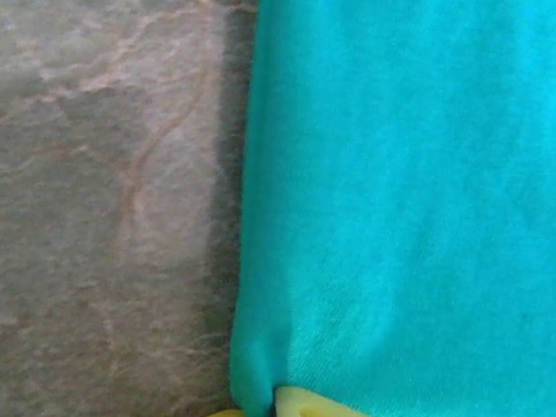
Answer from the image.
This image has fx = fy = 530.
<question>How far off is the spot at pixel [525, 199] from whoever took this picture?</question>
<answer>0.108 m.</answer>
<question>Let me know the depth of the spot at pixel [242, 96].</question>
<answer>0.088 m.</answer>
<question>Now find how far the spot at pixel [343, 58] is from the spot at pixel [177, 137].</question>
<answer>0.032 m.</answer>
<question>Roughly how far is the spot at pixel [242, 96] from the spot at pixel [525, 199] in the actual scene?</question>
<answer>0.061 m.</answer>
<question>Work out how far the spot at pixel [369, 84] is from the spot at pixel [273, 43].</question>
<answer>0.019 m.</answer>
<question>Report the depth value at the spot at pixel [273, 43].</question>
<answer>0.087 m.</answer>
